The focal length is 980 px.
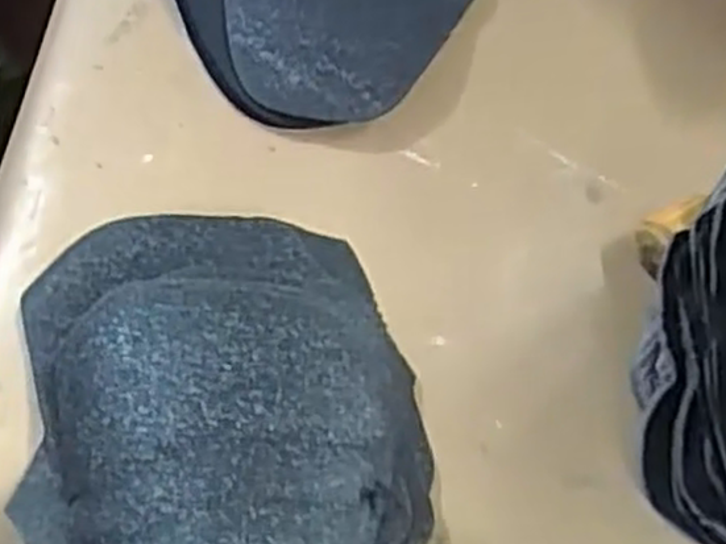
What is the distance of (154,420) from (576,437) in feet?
0.418

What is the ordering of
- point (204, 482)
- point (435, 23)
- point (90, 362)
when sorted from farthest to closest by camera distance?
1. point (435, 23)
2. point (90, 362)
3. point (204, 482)

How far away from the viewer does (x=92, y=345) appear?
0.285m

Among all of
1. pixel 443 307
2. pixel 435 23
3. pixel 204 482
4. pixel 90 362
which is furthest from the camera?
pixel 435 23

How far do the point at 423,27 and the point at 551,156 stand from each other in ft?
0.214

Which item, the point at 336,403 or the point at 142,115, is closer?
the point at 336,403

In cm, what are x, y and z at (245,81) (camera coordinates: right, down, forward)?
(-4.3, -6.9, 35.0)

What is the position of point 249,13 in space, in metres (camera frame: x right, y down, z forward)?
(-0.042, -0.095, 0.357)

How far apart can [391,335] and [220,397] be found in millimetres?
67

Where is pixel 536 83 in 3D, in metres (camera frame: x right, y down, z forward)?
(0.062, -0.069, 0.366)

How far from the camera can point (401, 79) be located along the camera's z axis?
1.144 feet

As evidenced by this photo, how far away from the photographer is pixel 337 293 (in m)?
0.314

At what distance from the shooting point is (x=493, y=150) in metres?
0.353

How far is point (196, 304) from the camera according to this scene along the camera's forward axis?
292 mm

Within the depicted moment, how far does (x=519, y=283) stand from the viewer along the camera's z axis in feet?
1.084

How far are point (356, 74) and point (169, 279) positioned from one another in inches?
4.14

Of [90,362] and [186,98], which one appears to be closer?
[90,362]

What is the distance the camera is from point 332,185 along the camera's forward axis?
1.116 ft

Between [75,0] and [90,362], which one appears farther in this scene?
[75,0]

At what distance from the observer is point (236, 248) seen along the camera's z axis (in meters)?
0.319

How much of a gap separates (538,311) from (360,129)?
88 millimetres

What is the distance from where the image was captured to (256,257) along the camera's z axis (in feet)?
1.033

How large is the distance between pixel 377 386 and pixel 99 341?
8.4cm
